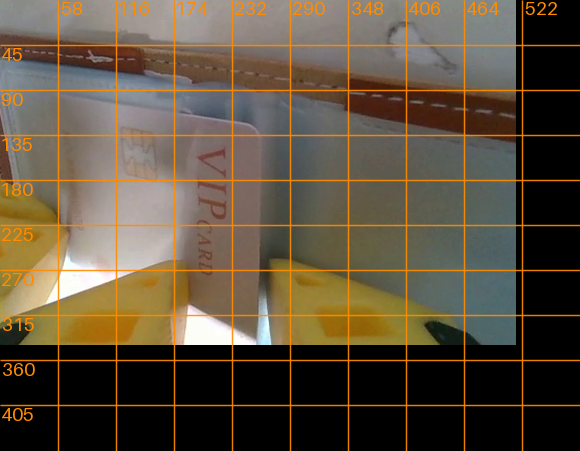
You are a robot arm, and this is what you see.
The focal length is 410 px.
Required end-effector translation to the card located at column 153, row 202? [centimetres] left by 1.7 / up by 1.6 / forward by 0.7
